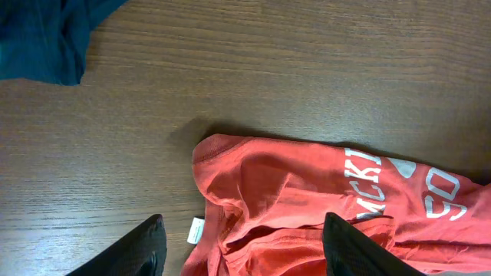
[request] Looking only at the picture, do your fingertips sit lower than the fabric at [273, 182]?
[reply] yes
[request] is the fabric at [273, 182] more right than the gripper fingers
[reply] yes
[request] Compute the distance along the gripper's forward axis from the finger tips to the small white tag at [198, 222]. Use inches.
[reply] 5.3 in
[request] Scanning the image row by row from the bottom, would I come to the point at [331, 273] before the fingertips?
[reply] yes
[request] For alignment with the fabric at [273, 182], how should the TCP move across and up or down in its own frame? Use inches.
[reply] right 1.0 in; down 2.9 in
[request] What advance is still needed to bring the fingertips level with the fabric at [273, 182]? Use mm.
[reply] 128 mm
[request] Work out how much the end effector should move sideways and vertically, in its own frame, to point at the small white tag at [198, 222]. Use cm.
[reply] left 5.3 cm; down 13.2 cm
